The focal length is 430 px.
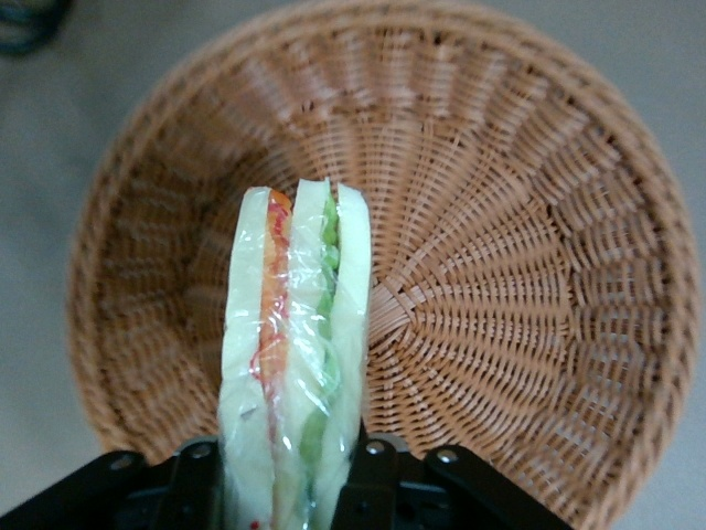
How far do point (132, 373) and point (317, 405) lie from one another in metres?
0.141

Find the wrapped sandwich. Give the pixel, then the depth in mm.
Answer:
(295,354), 123 mm

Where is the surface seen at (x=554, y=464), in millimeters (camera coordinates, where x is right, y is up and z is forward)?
(103, -100, 221)

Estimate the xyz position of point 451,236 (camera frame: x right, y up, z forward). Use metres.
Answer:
(0.053, 0.019, 0.237)

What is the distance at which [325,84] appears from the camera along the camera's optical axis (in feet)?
0.736

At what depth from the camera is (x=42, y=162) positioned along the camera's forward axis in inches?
10.20

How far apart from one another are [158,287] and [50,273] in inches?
3.45

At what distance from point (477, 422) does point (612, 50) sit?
0.733 feet

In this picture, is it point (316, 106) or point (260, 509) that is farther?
point (316, 106)

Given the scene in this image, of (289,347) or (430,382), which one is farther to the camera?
(430,382)

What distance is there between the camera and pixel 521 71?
0.651 feet

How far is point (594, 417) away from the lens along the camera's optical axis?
0.711ft

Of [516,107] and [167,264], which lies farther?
[167,264]

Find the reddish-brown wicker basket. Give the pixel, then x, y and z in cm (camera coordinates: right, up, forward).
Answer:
(519, 276), at (9.0, -0.3, 23.6)

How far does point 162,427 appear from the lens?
0.218m

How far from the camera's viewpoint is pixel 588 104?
0.192m

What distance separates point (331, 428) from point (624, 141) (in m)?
0.180

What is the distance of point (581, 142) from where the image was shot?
20.4 centimetres

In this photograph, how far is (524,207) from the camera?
0.234 metres
